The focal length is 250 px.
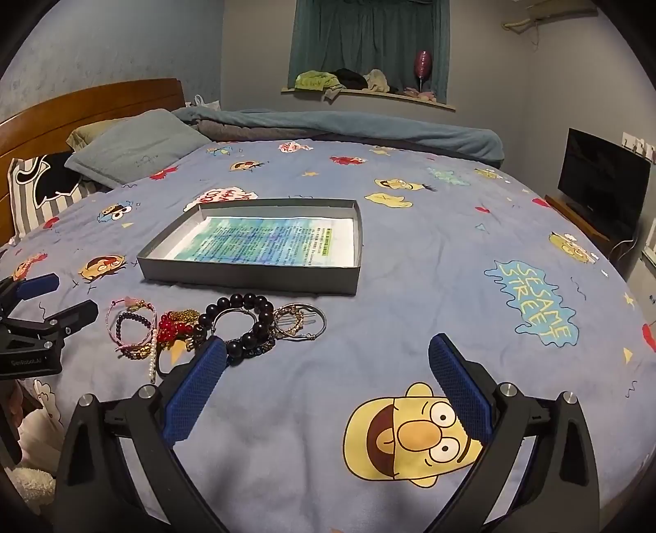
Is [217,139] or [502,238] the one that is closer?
[502,238]

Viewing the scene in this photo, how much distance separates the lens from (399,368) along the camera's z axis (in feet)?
0.63

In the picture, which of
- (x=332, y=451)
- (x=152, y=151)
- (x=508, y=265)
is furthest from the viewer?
(x=152, y=151)

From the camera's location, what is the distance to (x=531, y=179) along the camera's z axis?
4.772ft

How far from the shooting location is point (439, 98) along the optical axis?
1.77 meters

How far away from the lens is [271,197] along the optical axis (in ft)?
1.70

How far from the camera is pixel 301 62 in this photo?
179.3 cm

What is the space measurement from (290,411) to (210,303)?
0.502ft

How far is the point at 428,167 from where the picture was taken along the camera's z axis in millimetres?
791

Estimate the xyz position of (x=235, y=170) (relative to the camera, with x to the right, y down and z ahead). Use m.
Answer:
(-0.279, -0.307, 0.711)

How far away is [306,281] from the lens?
26.1 centimetres

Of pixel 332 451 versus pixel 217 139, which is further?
pixel 217 139

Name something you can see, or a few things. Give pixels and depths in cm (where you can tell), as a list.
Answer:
- blue cartoon-print cover (452, 287): 27.5 cm
- pearl strand (153, 363)
- dark TV (602, 181)
- shallow grey box (250, 279): 26.7 cm
- big black bead bracelet (242, 315)
- pink cord bracelet (130, 324)

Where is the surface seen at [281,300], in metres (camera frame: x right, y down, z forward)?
(-0.047, 0.033, 0.264)

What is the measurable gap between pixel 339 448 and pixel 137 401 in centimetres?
14.0

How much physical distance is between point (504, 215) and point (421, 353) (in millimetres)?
479

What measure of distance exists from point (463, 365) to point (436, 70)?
2692mm

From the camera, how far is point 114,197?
53.8cm
